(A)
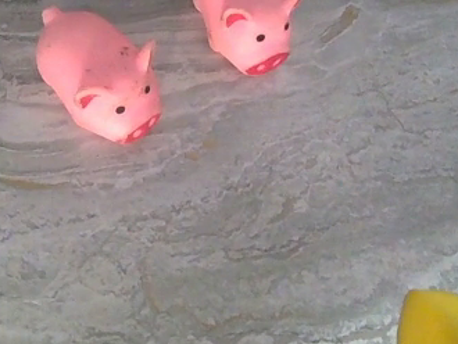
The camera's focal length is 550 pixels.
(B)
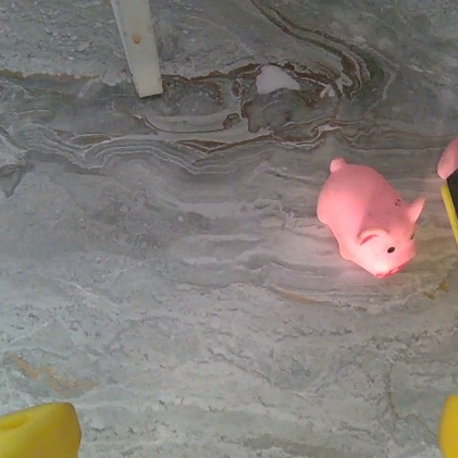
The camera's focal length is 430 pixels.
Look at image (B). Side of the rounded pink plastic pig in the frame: right.
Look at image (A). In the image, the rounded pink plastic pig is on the left.
